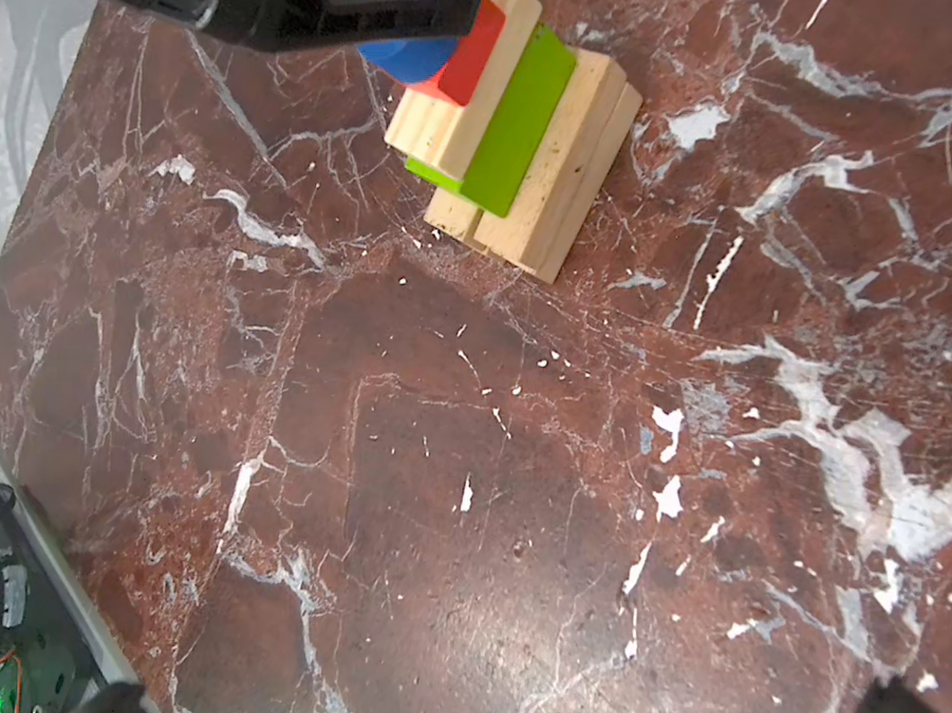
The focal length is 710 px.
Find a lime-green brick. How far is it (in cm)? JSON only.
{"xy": [516, 130], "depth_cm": 24.9}
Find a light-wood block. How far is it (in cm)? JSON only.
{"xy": [516, 236], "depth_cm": 25.9}
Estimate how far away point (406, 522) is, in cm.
29.8
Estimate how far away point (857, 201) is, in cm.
22.3
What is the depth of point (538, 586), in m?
0.26
